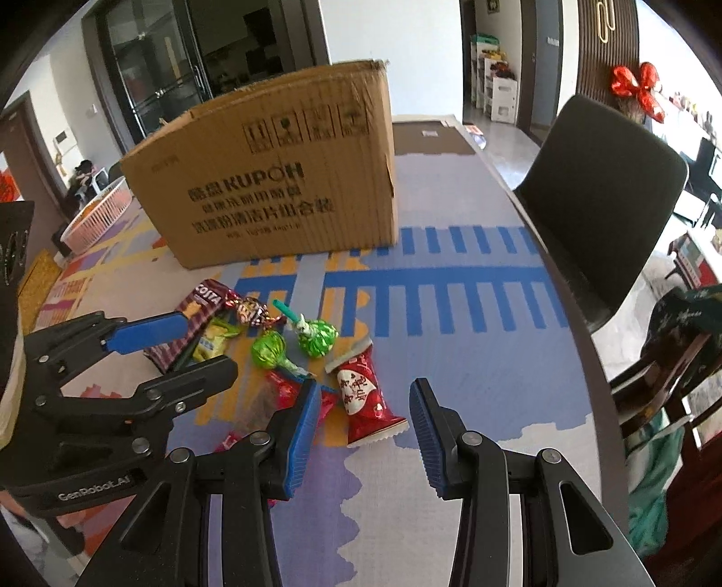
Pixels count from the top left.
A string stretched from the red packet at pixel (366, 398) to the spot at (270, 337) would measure 74 mm.
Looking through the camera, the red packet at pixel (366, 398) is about 146 mm away.
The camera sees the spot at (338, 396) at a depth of 161 mm.
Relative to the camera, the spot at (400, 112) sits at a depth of 1072 mm.
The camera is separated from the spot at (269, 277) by 237 mm.
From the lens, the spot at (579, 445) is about 122 mm away.
